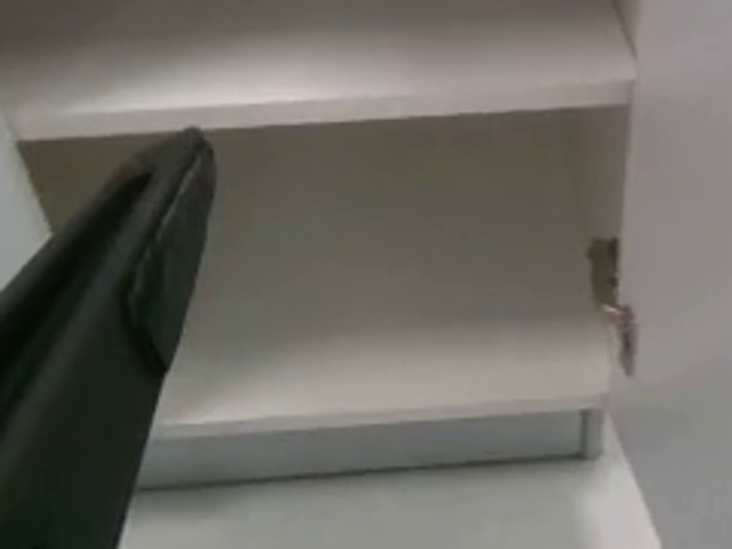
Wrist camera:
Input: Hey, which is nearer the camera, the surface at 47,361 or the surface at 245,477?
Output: the surface at 47,361
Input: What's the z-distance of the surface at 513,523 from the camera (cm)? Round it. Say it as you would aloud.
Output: eighty-three centimetres
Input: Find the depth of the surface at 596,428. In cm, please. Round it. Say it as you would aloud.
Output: eighty-four centimetres
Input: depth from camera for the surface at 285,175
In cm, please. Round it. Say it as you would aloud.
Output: ninety-two centimetres
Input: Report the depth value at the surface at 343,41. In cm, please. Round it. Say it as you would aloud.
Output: sixty-three centimetres
